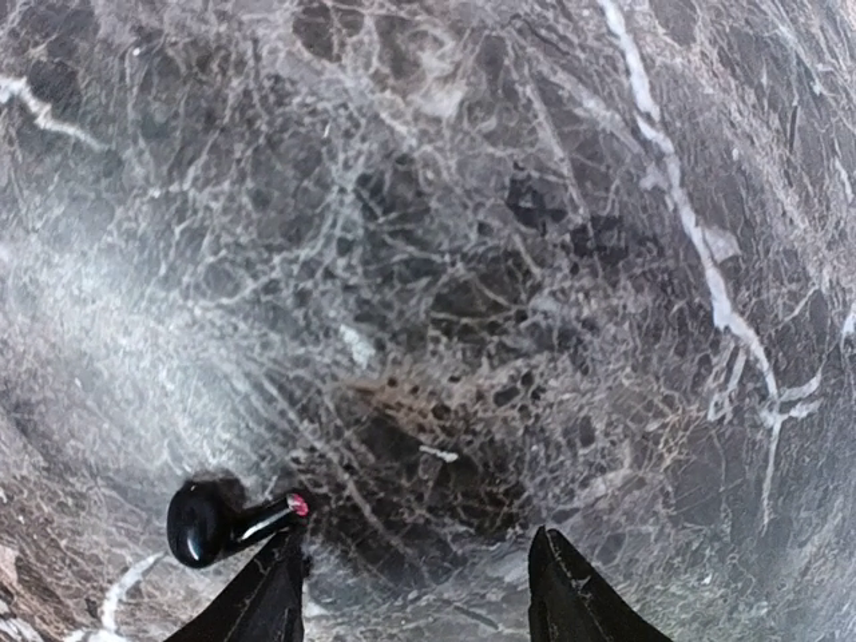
To grasp the small black plastic earbud at x=206, y=531, the jaws have to slide left.
In the gripper frame, the vertical correction needed to align with the small black plastic earbud at x=206, y=531 is 1.1 centimeters up.
